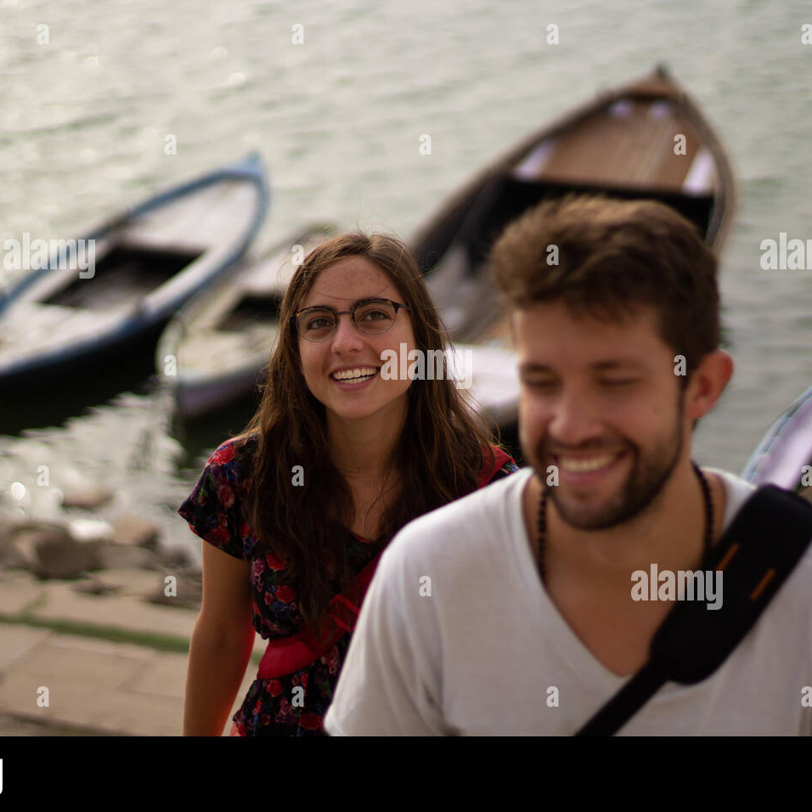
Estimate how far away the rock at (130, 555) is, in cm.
696.1
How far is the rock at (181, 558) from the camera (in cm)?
737.9
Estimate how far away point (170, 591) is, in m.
5.967
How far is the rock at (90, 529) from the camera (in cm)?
817.2
